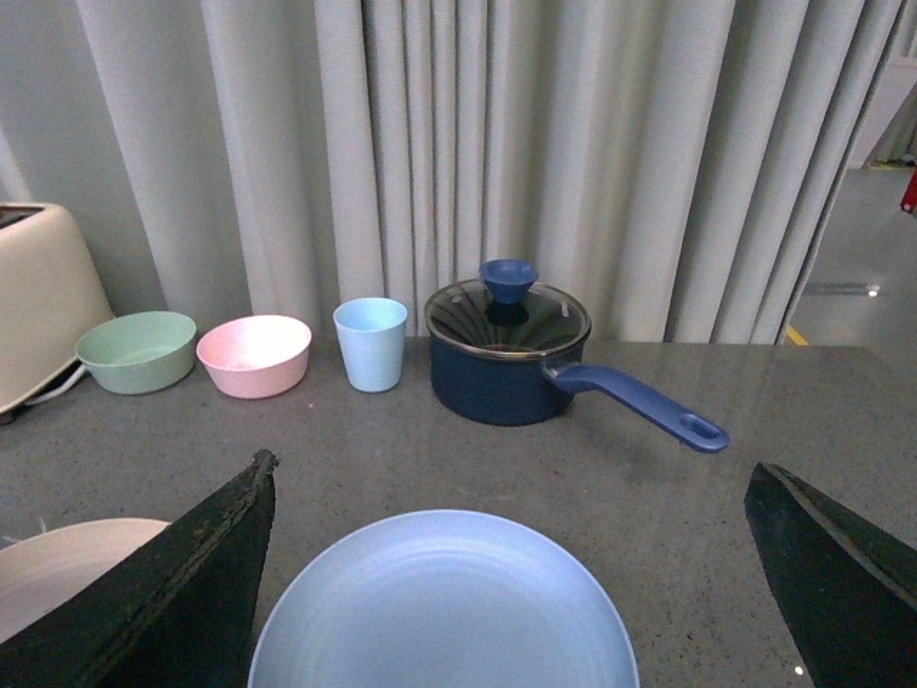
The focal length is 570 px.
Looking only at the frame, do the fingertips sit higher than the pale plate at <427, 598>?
Yes
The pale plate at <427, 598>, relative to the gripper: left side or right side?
Left
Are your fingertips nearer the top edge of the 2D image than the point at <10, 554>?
Yes
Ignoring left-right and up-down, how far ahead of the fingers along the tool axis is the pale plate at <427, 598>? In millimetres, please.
180 millimetres
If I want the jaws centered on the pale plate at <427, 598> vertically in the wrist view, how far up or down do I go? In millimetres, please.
Down 277 millimetres
